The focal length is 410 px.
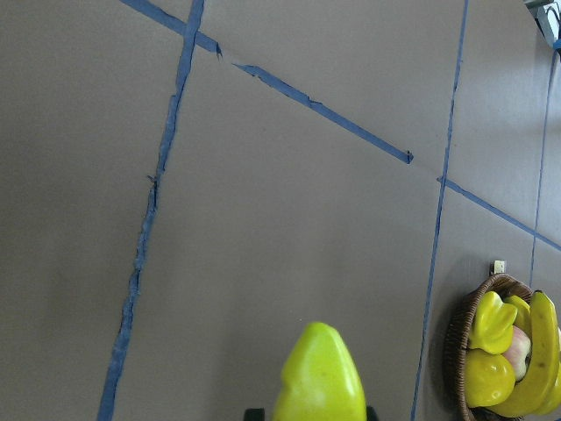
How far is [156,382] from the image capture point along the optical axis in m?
0.281

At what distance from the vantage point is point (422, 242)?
1.689 ft

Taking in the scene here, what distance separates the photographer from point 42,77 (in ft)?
0.758

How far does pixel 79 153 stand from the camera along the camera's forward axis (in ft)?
0.804

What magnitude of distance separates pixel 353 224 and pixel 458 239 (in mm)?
240

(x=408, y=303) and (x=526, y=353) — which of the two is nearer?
(x=408, y=303)

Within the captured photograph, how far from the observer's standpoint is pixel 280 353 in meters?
0.358

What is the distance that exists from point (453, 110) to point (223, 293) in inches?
16.82

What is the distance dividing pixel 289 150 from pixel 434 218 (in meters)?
0.268

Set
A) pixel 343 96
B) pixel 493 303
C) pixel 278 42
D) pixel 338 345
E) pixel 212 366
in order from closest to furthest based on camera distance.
pixel 338 345
pixel 212 366
pixel 278 42
pixel 343 96
pixel 493 303

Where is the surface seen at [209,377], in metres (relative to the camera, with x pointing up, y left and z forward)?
(-0.125, 0.055, 0.310)

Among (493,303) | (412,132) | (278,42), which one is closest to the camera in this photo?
(278,42)

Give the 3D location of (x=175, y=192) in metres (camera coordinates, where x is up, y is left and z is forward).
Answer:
(0.014, 0.074, 0.288)

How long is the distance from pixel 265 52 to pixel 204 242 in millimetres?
165

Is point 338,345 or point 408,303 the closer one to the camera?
point 338,345

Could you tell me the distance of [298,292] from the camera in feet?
1.218

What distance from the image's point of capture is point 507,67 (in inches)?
27.25

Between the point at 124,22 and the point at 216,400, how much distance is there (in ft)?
0.908

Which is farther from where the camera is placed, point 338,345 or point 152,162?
point 152,162

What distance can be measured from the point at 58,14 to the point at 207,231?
6.47 inches

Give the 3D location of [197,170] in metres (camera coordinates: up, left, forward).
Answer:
(0.031, 0.061, 0.299)

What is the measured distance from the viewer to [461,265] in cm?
58.9

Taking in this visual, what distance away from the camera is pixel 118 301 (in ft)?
0.862
